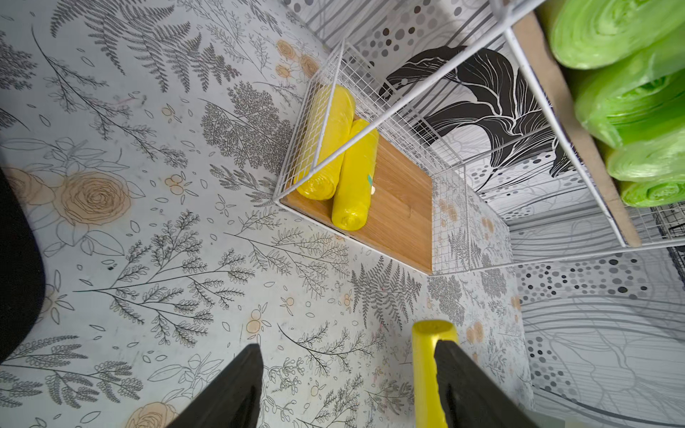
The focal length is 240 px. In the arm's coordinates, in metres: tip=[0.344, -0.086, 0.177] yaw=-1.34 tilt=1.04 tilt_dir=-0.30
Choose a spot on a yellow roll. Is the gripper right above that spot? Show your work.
Yellow roll: at (353, 193)
Going straight down, the gripper lands at: (225, 331)
Offset right in the picture ~ 0.100 m
Offset up in the picture ~ 0.135 m
Picture right, in the arm's axes = (cos(yaw), sin(yaw)) = (cos(-1.34), sin(-1.34)) = (0.229, -0.973)
Picture up, in the arm's axes = (-sin(yaw), cos(yaw)) = (0.973, 0.229)
Move = offset right * picture right + offset up * picture up = 0.100 * (0.229, -0.973) + 0.135 * (0.973, 0.229) = (0.154, -0.066) m
Target = tip + move = (0.344, -0.086) + (0.154, -0.066) = (0.498, -0.152) m
Length of the move = sqrt(0.154**2 + (-0.066)**2) = 0.168 m
Lined up (within 0.02 m)? 0.168 >= 0.02, so no
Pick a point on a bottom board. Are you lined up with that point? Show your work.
Bottom board: at (396, 232)
Going straight down, the gripper lands at: (225, 331)
Offset right in the picture ~ 0.228 m
Offset up in the picture ~ 0.125 m
Picture right, in the arm's axes = (cos(yaw), sin(yaw)) = (cos(-1.34), sin(-1.34)) = (0.229, -0.973)
Picture up, in the arm's axes = (-sin(yaw), cos(yaw)) = (0.973, 0.229)
Move = offset right * picture right + offset up * picture up = 0.228 * (0.229, -0.973) + 0.125 * (0.973, 0.229) = (0.174, -0.193) m
Target = tip + move = (0.344, -0.086) + (0.174, -0.193) = (0.518, -0.279) m
Length of the move = sqrt(0.174**2 + (-0.193)**2) = 0.260 m
Lined up (within 0.02 m)? 0.260 >= 0.02, so no
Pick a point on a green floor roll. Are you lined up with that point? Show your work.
Green floor roll: at (595, 31)
Going straight down, the gripper lands at: (225, 331)
Offset right in the picture ~ 0.051 m
Offset up in the picture ~ 0.113 m
Picture right, in the arm's axes = (cos(yaw), sin(yaw)) = (cos(-1.34), sin(-1.34)) = (0.229, -0.973)
Picture up, in the arm's axes = (-sin(yaw), cos(yaw)) = (0.973, 0.229)
Move = offset right * picture right + offset up * picture up = 0.051 * (0.229, -0.973) + 0.113 * (0.973, 0.229) = (0.122, -0.024) m
Target = tip + move = (0.344, -0.086) + (0.122, -0.024) = (0.466, -0.110) m
Length of the move = sqrt(0.122**2 + (-0.024)**2) = 0.124 m
Lined up (within 0.02 m)? 0.124 >= 0.02, so no
